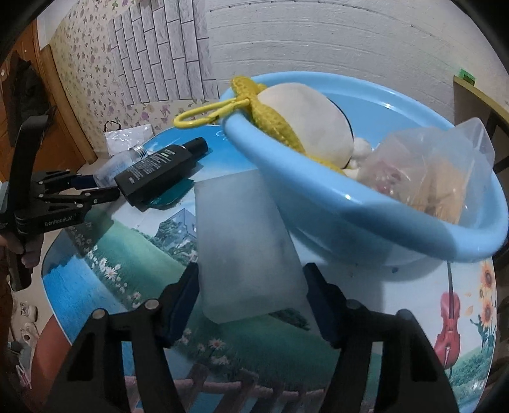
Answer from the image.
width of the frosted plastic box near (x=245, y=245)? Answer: Just about 57 millimeters.
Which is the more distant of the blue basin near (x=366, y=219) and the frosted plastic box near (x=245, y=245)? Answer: Farther: the frosted plastic box
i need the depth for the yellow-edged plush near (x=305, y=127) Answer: That's 98 millimeters.
